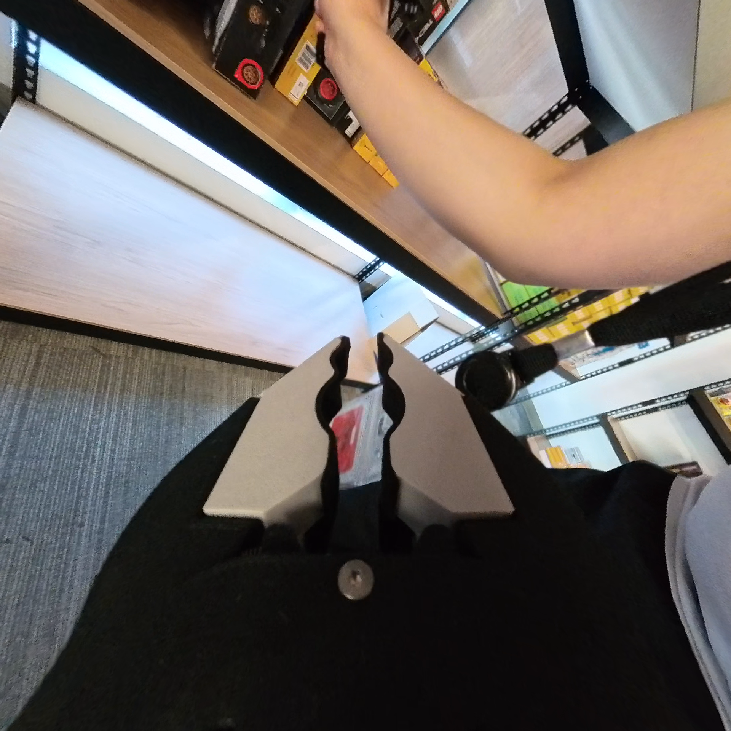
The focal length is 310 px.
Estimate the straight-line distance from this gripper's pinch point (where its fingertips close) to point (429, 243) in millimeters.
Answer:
685

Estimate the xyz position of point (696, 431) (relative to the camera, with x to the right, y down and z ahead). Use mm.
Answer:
(2483, 498, 2298)

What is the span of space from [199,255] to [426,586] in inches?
43.37

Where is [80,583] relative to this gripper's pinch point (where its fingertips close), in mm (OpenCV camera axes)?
(-528, 419, 416)

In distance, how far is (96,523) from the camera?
0.617 meters

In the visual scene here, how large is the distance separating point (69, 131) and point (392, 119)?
1.071m

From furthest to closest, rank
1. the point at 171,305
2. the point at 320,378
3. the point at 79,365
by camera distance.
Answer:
the point at 171,305 > the point at 79,365 > the point at 320,378

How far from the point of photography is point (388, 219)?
0.619 metres

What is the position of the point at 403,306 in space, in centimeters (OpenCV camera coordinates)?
(18.0, -28.2, 145.8)

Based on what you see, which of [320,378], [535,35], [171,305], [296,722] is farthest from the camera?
[535,35]

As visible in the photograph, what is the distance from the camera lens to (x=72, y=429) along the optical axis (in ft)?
2.132

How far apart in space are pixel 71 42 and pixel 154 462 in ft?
2.377

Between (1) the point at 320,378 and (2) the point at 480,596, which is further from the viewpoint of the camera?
(1) the point at 320,378

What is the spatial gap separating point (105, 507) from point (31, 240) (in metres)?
0.590

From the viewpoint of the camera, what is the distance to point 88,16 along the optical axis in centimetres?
29.5

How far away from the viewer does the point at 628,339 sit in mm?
209

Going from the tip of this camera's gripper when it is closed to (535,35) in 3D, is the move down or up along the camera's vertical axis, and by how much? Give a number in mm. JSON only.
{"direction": "up", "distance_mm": 979}

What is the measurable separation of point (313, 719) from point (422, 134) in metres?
0.311

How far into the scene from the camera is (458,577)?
1.98 inches

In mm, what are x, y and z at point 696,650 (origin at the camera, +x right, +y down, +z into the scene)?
(181, 156, 168)

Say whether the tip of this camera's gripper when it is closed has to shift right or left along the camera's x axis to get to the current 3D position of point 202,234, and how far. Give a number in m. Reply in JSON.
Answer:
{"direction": "left", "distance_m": 0.523}

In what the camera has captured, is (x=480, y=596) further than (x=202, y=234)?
No

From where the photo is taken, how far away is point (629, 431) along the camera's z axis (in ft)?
8.395

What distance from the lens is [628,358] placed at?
1.814 metres

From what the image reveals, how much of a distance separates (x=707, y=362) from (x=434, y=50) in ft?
9.574

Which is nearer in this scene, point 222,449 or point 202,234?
point 222,449

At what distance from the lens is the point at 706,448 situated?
7.358ft
